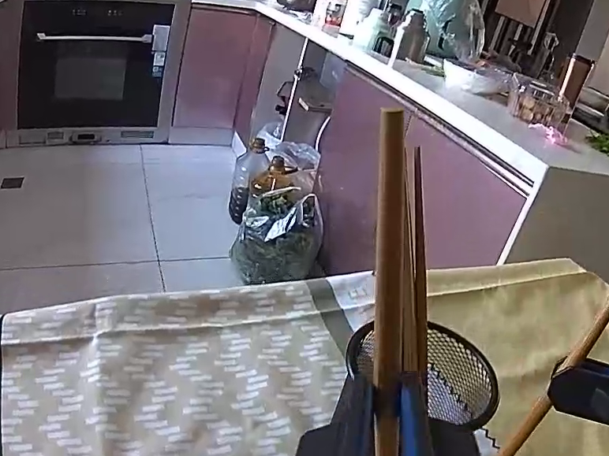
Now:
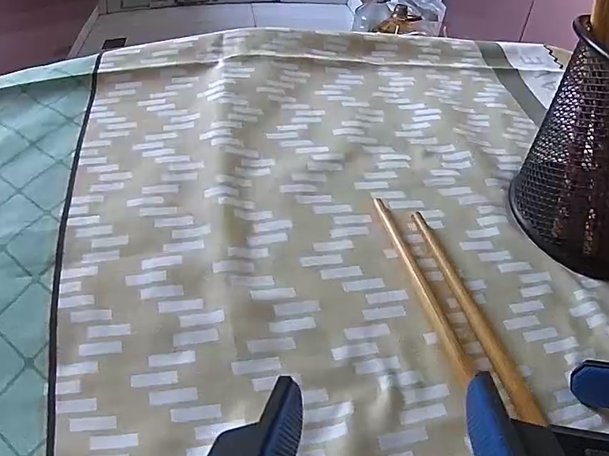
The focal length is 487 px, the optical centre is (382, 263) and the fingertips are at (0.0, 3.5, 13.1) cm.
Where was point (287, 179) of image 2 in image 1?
out of view
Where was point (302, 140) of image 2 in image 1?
[160, 421]
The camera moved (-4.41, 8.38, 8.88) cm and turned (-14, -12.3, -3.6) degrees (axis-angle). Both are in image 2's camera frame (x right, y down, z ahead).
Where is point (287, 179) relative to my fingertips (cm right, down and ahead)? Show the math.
Match in image 1: out of view, so can't triangulate
Estimated depth ≈ 21.5 cm
Right of the camera = (x - centre x) × depth / focal length = (287 - 382) × 21.5 / 487 = -4.2 cm
Down from the camera = (y - centre y) × depth / focal length = (179 - 263) × 21.5 / 487 = -3.7 cm
From the fingertips = (right, down, depth) - fingertips = (-4.2, -3.7, 21.5) - (0.0, 3.5, 13.1) = (-4.2, -7.2, 8.4) cm
Between the fingers? no
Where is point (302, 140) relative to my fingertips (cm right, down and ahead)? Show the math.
Match in image 1: (160, 421)
Lens distortion: too large to triangulate
Estimated depth ≈ 23.7 cm
Right of the camera ≈ -4.0 cm
Down from the camera ≈ -6.2 cm
From the fingertips = (right, down, depth) - fingertips = (-4.0, -6.2, 23.7) - (0.0, 3.5, 13.1) = (-4.0, -9.7, 10.6) cm
Between the fingers? no
